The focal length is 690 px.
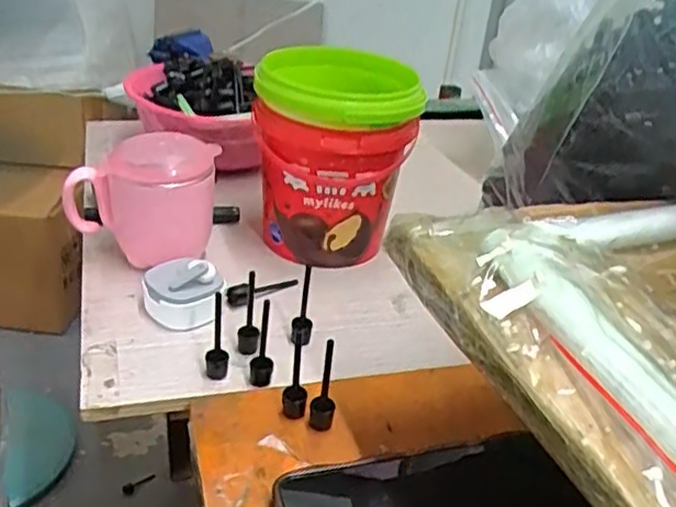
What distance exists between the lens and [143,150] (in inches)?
20.41

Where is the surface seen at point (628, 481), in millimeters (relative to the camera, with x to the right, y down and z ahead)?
(95, 74, 224)

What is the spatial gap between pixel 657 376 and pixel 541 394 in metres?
0.04

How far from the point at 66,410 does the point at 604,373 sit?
1.33m

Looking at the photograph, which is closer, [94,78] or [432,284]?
[432,284]

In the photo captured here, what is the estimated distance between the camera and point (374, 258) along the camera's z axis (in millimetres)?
595

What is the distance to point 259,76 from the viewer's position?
0.53 meters

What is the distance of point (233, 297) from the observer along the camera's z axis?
517 mm

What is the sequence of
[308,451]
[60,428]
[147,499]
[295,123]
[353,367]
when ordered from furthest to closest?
[60,428]
[147,499]
[295,123]
[353,367]
[308,451]

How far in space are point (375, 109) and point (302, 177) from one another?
0.08 meters

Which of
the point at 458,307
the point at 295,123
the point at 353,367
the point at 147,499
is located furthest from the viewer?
the point at 147,499

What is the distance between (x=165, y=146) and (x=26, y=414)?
1037 mm

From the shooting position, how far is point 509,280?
31.1 cm

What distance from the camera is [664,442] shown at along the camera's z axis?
0.23 metres

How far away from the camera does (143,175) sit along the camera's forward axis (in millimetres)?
497

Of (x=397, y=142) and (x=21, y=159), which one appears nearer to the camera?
(x=397, y=142)

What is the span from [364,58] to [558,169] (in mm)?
226

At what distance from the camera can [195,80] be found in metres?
0.70

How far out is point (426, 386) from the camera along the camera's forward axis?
0.46 meters

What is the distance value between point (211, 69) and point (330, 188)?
0.26 m

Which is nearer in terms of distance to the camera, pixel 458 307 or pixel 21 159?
pixel 458 307

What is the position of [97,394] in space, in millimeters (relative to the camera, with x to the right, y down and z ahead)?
(-149, 87, 427)

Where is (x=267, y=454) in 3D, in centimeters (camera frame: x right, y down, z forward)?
(-4.1, 11.6, 39.6)
